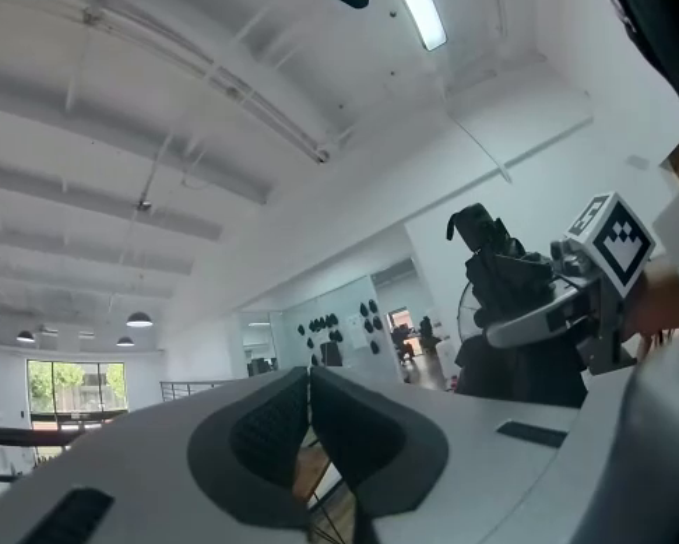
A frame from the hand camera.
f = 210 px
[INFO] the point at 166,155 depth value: 167 cm.
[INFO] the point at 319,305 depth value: 447 cm.
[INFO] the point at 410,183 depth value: 188 cm.
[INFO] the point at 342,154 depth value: 230 cm.
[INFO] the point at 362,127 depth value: 218 cm.
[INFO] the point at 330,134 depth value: 207 cm.
